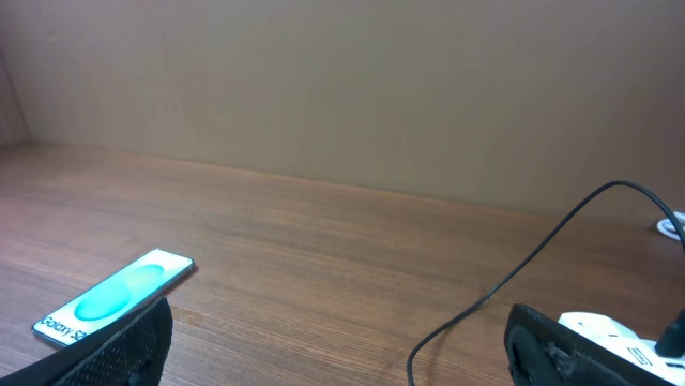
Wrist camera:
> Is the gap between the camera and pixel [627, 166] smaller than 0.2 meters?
no
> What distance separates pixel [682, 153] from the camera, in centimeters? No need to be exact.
approximately 48 centimeters
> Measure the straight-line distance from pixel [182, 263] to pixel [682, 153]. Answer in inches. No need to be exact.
approximately 27 inches
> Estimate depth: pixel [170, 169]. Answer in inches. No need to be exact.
approximately 27 inches
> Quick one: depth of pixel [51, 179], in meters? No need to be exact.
approximately 0.64 meters
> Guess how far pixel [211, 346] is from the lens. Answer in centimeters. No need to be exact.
approximately 31 centimeters
